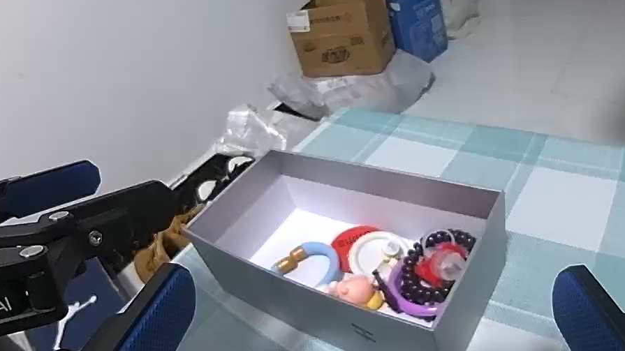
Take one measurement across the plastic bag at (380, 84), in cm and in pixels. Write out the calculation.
Actual size ~ 45.0 cm
Edges: (287, 105), (432, 74)
Size in pixels = sqrt((432 - 287)**2 + (105 - 74)**2) = 148 px
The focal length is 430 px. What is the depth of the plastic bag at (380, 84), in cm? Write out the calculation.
Depth = focal length * actual size / size in pixels = 430 * 45.0 / 148 = 130.7 cm
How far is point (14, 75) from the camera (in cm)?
69.9
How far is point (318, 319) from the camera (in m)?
0.220
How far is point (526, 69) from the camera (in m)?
1.329
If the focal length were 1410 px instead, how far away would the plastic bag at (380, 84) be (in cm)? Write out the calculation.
Depth = focal length * actual size / size in pixels = 1410 * 45.0 / 148 = 428.7 cm
